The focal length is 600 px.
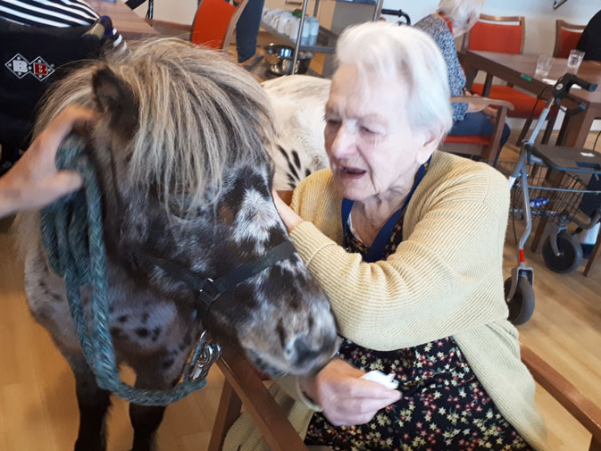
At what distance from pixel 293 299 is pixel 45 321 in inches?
27.4

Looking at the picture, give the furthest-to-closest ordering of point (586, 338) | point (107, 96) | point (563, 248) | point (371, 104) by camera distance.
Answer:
point (563, 248) > point (586, 338) > point (371, 104) > point (107, 96)

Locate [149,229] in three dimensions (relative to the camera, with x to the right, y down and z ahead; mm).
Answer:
(-256, 8, 1016)

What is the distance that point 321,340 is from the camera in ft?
3.31

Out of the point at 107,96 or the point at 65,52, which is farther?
the point at 65,52

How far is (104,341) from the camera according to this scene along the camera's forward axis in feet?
3.46

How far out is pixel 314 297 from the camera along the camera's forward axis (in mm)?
1026

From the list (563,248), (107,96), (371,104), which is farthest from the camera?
(563,248)

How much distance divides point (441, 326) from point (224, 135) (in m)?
0.54

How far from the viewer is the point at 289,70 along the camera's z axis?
3.95 metres

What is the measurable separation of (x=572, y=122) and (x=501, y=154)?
1.51m

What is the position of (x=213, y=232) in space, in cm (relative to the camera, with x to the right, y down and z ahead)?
(-14, 1, 100)

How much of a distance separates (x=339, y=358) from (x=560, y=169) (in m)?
2.01

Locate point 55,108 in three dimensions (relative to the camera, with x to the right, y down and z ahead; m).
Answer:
(-0.45, -0.21, 1.09)

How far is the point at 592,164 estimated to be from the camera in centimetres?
288

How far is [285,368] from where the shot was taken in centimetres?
101

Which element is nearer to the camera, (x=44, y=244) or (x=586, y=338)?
(x=44, y=244)

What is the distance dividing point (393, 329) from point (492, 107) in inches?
152

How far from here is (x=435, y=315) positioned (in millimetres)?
1135

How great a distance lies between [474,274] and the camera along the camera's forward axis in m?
1.15

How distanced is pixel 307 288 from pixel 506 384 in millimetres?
511

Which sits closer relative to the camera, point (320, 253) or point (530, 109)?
point (320, 253)

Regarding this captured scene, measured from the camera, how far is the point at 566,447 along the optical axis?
7.04 feet
